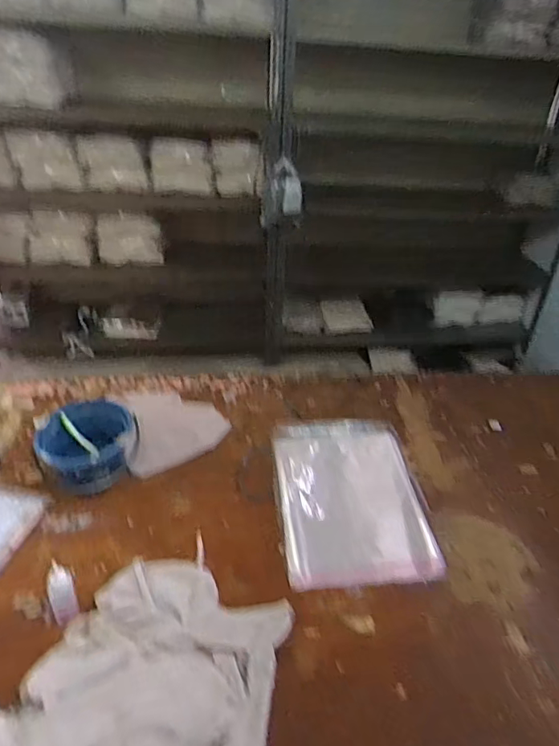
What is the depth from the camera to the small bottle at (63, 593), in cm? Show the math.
Edges: (54, 560), (67, 623)
Physical size across the line of sight ≈ 11.0 cm
Size in the image = sqrt((67 - 54)^2 + (623 - 560)^2) = 64 px
Focal length ≈ 500 px
Depth = focal length * physical size / size in the image = 500 * 11.0 / 64 = 85.9 cm
